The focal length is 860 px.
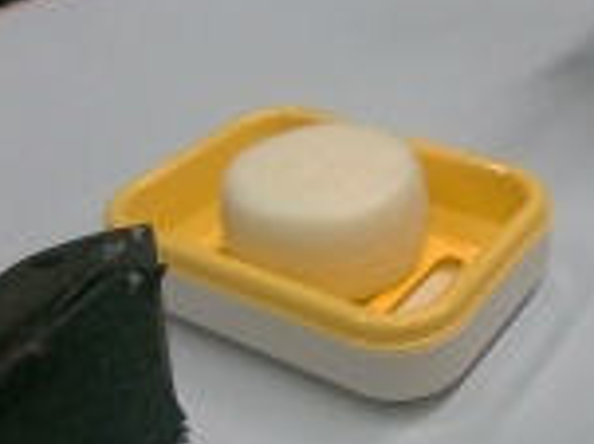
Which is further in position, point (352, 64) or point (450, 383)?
point (352, 64)

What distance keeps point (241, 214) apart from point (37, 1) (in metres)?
0.368

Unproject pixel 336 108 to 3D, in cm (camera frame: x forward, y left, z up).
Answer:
(41.8, -2.0, 5.5)

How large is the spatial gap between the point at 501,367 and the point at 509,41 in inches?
9.97

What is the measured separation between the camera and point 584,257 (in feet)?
0.971

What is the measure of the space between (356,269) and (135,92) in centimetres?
22.9

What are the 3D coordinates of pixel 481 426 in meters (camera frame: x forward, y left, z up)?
(0.241, -0.053, -0.059)

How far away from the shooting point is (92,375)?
0.080 m

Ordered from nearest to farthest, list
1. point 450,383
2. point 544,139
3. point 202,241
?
1. point 450,383
2. point 202,241
3. point 544,139

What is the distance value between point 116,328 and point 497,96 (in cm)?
35.1

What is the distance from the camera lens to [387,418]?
0.819 ft

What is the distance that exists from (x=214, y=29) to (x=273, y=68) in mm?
73

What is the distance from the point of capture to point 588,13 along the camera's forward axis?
1.583ft

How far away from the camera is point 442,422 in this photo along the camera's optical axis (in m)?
0.245

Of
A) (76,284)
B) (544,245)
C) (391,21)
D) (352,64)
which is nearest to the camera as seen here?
(76,284)

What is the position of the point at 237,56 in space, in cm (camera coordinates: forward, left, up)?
(48.1, 2.9, 8.9)

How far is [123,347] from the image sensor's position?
8.5 centimetres

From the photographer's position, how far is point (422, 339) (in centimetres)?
23.6

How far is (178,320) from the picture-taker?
11.89 inches

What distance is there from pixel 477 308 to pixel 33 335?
183 mm

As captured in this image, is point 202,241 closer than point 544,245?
No

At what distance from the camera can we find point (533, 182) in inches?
10.83
